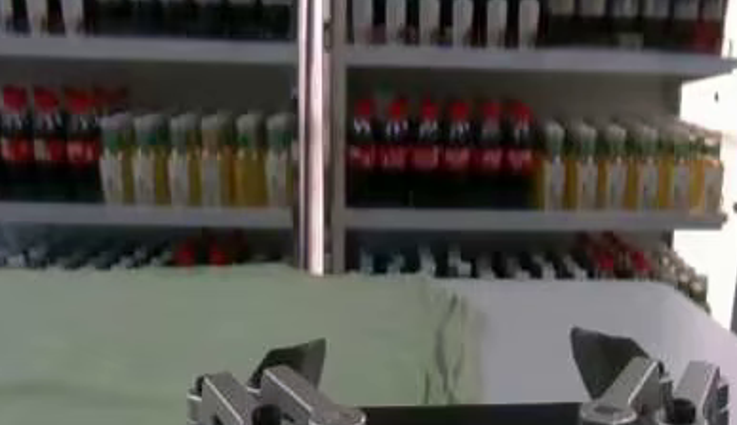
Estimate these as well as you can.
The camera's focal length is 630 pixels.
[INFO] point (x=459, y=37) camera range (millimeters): 950
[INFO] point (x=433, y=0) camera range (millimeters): 931
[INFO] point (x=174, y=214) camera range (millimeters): 1012
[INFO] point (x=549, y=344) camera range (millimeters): 444
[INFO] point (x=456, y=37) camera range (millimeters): 950
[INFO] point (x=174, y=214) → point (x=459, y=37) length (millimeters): 516
